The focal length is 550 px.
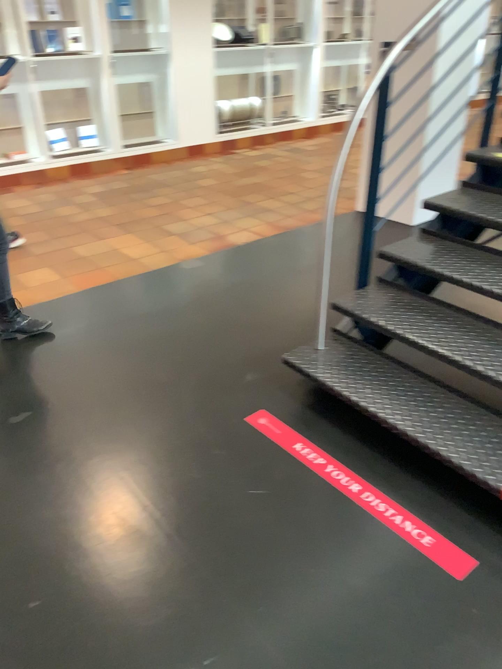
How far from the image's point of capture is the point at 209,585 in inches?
63.9

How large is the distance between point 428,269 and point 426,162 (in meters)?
2.08

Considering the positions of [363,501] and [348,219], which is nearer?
[363,501]

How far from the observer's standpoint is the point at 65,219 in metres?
4.58

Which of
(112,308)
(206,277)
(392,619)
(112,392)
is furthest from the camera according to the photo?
(206,277)

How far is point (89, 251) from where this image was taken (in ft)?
13.2

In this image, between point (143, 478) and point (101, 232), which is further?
point (101, 232)

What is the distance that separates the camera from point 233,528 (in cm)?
181

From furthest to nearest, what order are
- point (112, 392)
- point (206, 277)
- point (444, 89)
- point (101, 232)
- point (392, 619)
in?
point (101, 232) > point (444, 89) > point (206, 277) > point (112, 392) > point (392, 619)

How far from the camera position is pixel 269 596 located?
5.22 ft

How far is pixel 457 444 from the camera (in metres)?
1.89

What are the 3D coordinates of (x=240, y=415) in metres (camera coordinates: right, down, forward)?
(-0.04, 0.37, 2.34)

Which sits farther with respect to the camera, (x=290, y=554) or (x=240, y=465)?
(x=240, y=465)

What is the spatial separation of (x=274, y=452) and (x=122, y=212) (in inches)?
127

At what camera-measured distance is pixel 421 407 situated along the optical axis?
2070 millimetres

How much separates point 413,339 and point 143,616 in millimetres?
1394

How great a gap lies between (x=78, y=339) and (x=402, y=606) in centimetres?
201

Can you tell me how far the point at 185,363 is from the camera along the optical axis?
270cm

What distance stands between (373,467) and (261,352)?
926 millimetres

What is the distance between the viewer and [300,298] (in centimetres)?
335

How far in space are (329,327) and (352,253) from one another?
1427 millimetres

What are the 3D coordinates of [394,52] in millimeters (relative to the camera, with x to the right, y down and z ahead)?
(532, -1009, 2035)

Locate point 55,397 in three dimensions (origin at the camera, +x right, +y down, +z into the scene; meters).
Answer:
(-0.86, 0.31, 2.45)
